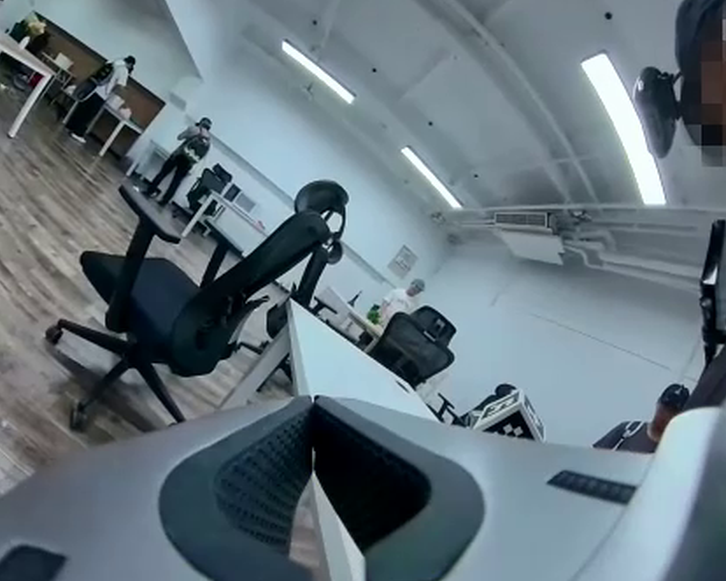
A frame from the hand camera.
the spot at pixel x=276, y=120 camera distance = 3.75m
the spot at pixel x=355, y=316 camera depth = 2.27m
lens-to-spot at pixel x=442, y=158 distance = 3.77m
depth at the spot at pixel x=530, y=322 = 3.25m
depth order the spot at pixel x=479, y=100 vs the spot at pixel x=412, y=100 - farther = The spot at pixel x=412, y=100
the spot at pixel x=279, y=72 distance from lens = 3.56m
